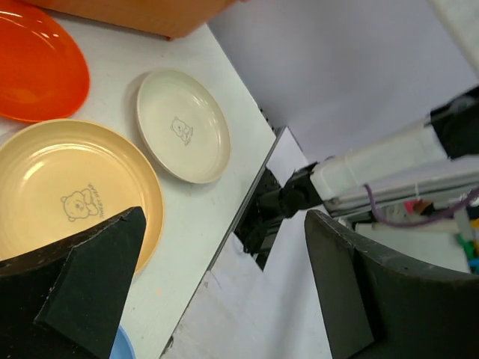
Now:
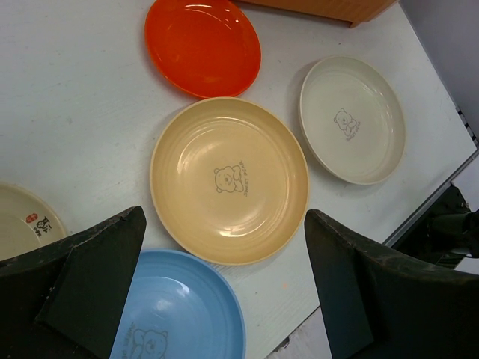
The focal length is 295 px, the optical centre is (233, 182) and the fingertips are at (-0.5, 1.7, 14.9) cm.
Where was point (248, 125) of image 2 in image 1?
[89, 145]
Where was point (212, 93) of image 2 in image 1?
[41, 115]
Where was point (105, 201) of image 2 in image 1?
out of view
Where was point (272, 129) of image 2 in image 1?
[115, 146]
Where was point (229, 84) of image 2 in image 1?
[59, 103]
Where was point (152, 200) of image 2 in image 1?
out of view
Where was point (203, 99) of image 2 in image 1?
[32, 123]
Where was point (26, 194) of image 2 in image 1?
out of view
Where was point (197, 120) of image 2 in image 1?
[29, 148]
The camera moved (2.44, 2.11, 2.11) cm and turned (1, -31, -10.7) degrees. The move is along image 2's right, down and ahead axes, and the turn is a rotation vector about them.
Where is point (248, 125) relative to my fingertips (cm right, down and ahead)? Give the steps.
Same point in image 1: (89, 145)
Lens distortion: small, but there's too little parallax to triangulate reliably
Estimated depth ≈ 37.9 cm
Right of the camera = (x - centre x) × depth / focal length = (248 - 233) × 37.9 / 295 = 1.9 cm
Down from the camera = (y - centre y) × depth / focal length = (125 - 182) × 37.9 / 295 = -7.3 cm
Offset = (right, down, depth) - fingertips = (1.9, -7.3, 37.9) - (-0.5, 1.7, 14.9) = (2.4, -9.0, 23.0) cm
Would the fingertips close on that exact spot? no
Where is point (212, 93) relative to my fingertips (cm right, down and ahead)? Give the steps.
Same point in image 1: (41, 115)
Lens distortion: small, but there's too little parallax to triangulate reliably
Estimated depth ≈ 36.3 cm
Right of the camera = (x - centre x) × depth / focal length = (212 - 233) × 36.3 / 295 = -2.6 cm
Down from the camera = (y - centre y) × depth / focal length = (93 - 182) × 36.3 / 295 = -11.0 cm
Offset = (right, down, depth) - fingertips = (-2.6, -11.0, 36.3) - (-0.5, 1.7, 14.9) = (-2.1, -12.7, 21.4) cm
Would the fingertips close on that exact spot? no
